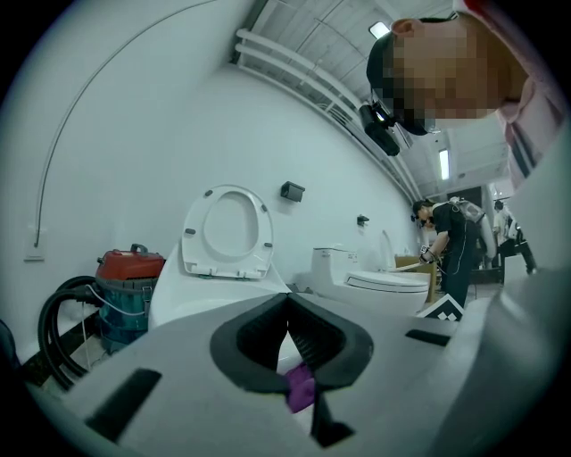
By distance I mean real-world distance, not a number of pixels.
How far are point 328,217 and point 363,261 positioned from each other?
842mm

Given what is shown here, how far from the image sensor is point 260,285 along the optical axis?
48.1 centimetres

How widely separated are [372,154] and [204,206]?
2.981 metres

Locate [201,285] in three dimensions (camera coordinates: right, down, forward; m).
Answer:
(-0.281, 0.192, 0.385)

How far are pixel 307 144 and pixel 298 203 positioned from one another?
29.67 inches

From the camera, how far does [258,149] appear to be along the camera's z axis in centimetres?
104.2

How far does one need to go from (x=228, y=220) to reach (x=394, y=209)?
11.146 feet

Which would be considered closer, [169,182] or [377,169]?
[169,182]

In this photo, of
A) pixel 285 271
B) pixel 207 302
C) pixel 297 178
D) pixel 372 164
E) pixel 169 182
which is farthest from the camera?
pixel 372 164

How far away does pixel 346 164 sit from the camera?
1.701 m

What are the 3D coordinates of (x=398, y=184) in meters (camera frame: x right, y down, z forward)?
(2.876, -1.107, 2.770)

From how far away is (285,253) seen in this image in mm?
1052

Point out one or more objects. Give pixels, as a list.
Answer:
- cloth (301, 386)

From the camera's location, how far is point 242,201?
62.0cm

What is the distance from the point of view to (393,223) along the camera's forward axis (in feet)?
7.896

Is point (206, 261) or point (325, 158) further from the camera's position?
point (325, 158)

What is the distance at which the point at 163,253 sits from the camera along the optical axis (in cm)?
62.9

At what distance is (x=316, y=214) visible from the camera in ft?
4.173
